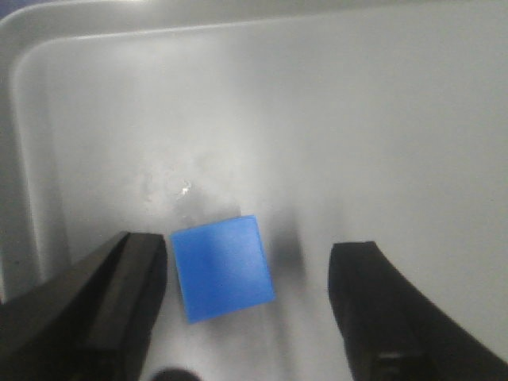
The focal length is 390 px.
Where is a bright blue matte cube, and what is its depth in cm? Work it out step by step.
Location: (221, 261)
Edge pixels: (211, 224), (232, 311)
Apparent span = √((232 − 211)² + (311 − 224)²) = 89 px
True span ≈ 3.5 cm
Depth = focal length × true span ÷ apparent span = 390 × 3.5 ÷ 89 = 15.3 cm
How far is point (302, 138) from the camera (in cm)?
20.3
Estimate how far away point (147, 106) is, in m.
0.196
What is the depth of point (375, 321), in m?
0.081
